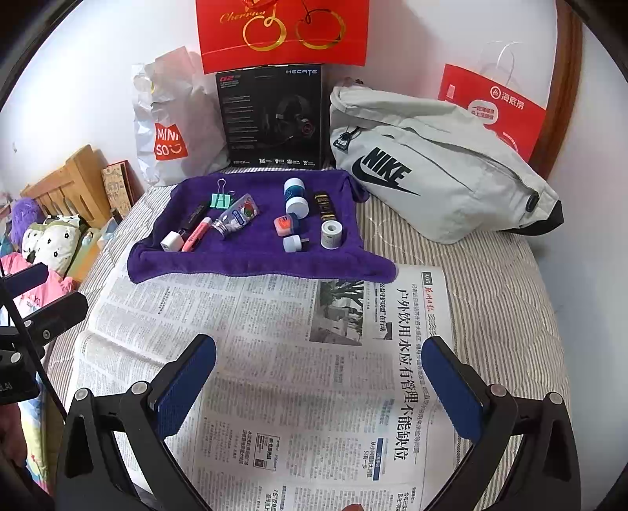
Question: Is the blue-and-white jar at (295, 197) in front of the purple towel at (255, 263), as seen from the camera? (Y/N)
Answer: N

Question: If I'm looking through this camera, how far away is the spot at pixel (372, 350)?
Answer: approx. 258 mm

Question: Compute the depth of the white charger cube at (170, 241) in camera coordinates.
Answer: approx. 325 mm

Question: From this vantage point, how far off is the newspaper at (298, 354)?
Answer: approx. 256 mm

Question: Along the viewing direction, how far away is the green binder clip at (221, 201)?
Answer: approx. 401 mm

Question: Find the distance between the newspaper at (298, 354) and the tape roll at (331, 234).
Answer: approx. 161 mm

